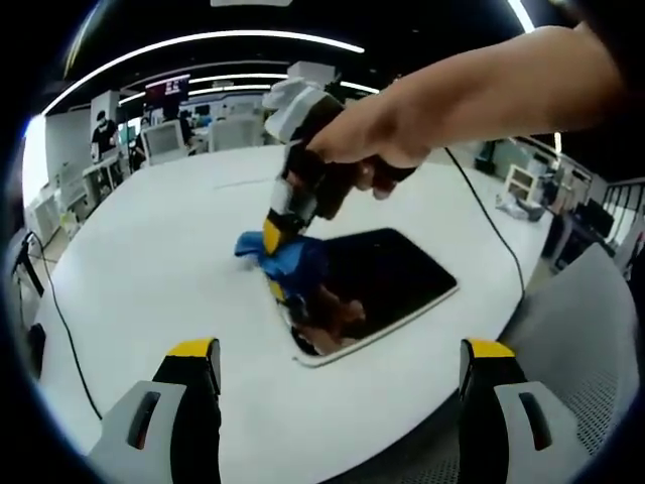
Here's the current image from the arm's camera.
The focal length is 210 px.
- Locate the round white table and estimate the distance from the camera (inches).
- column 161, row 262, 9 inches
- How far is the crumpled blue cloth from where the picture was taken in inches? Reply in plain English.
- Along the camera's viewing axis, the crumpled blue cloth is 9 inches out.
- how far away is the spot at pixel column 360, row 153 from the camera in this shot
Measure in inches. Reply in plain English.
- The depth of the spot at pixel column 360, row 153 is 6 inches.
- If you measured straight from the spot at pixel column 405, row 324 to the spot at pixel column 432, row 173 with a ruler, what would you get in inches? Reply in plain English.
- Straight-line distance, the spot at pixel column 405, row 324 to the spot at pixel column 432, row 173: 35 inches.
